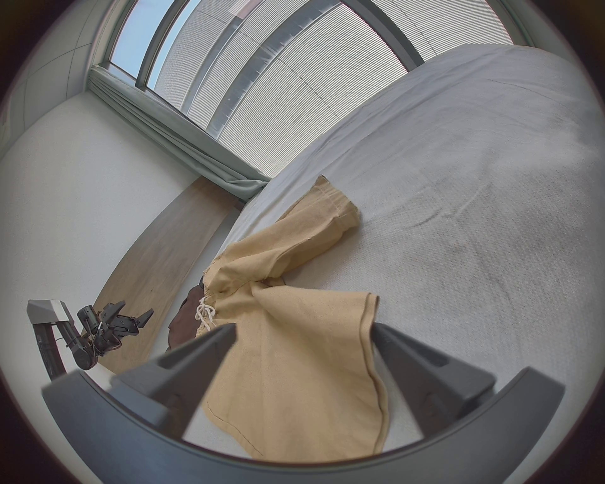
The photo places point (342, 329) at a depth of 8.8 centimeters.
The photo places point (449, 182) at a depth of 11.3 centimeters.
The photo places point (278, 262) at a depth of 18.7 centimeters.
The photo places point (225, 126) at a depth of 96.3 centimeters.
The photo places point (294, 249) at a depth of 17.6 centimeters.
